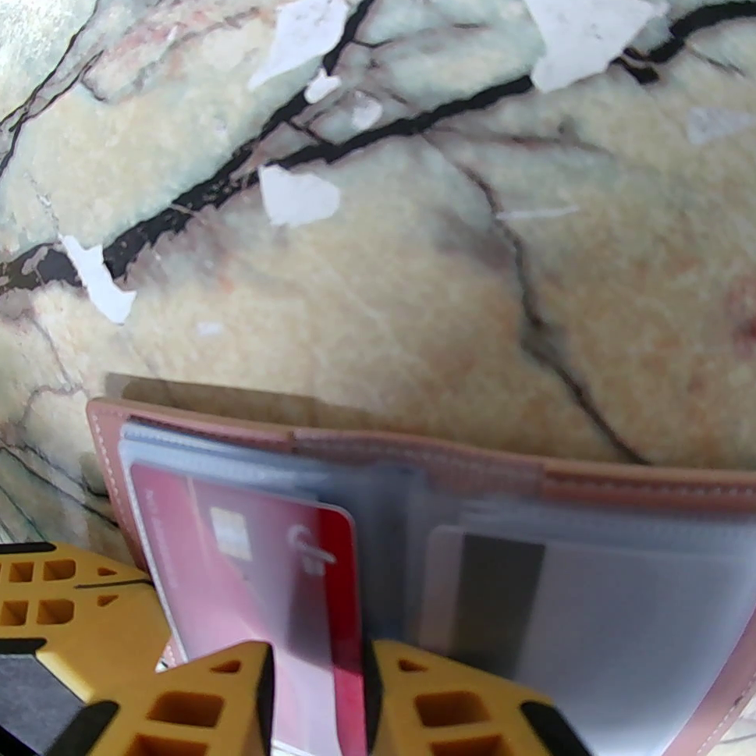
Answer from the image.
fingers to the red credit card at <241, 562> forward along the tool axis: 1.2 cm
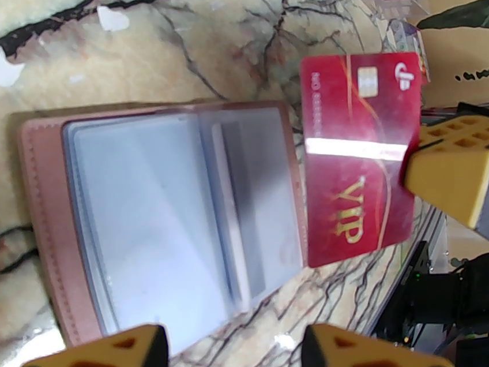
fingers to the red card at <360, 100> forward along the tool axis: 6.9 cm
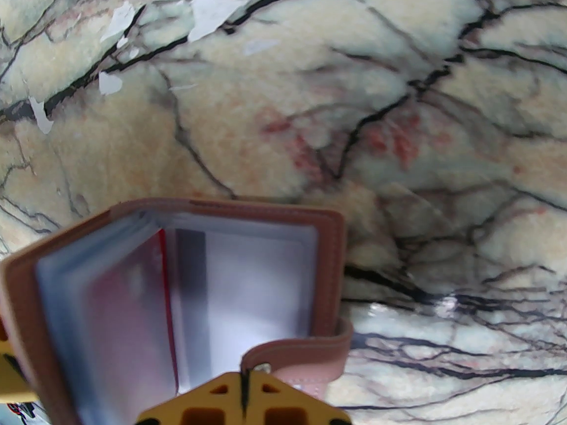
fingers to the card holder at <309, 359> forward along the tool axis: 0.5 cm
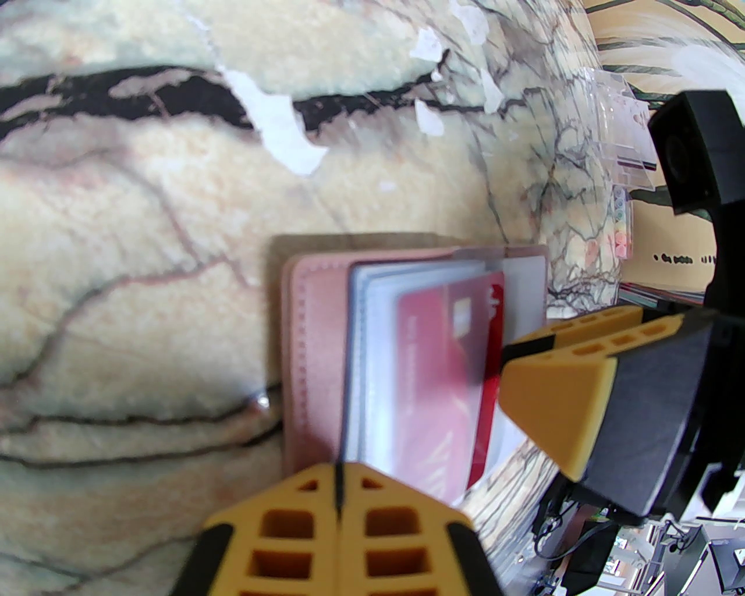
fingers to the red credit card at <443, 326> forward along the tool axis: 2.7 cm
